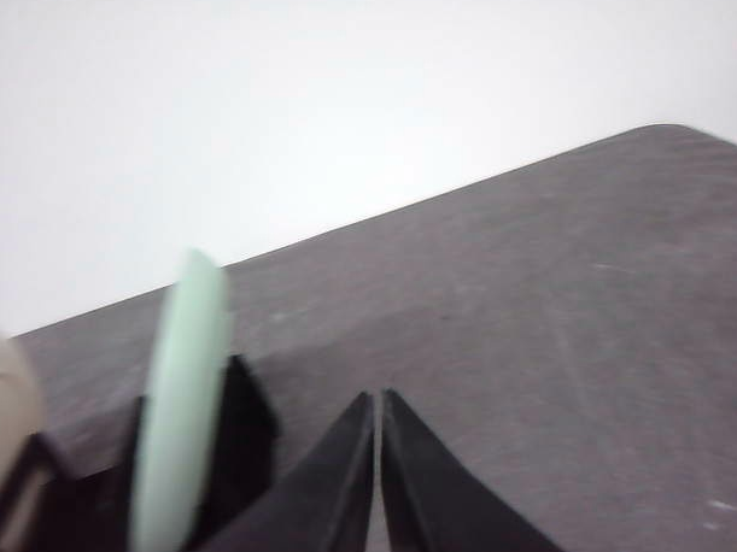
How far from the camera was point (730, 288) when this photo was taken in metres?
0.414

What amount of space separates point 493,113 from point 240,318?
1.343 feet

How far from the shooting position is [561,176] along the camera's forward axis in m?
0.674

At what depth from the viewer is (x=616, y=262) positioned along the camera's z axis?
489 millimetres

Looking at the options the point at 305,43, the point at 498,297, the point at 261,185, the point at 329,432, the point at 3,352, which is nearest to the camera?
the point at 329,432

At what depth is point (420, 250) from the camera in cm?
62.7

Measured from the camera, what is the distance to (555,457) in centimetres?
33.8

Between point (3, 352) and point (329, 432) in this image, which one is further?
point (3, 352)

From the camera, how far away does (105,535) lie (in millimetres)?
398

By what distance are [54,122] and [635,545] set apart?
72.5cm

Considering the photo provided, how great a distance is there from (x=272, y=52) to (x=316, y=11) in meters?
0.070

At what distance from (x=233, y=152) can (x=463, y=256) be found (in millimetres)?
329

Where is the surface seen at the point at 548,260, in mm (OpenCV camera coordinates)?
(174, -15, 526)

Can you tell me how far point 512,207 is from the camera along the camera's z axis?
2.114 feet

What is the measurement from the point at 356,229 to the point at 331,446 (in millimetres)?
648

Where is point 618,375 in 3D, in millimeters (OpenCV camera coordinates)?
(173, 69, 378)

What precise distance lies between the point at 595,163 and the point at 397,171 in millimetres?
249

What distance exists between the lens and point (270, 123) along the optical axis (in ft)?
2.263

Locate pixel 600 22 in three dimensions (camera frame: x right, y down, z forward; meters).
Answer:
(0.280, -0.307, 0.661)

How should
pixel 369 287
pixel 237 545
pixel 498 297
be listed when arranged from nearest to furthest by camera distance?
pixel 237 545, pixel 498 297, pixel 369 287

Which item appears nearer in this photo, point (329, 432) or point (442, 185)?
point (329, 432)

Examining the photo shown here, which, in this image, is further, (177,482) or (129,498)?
(129,498)

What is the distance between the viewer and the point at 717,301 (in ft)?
1.337
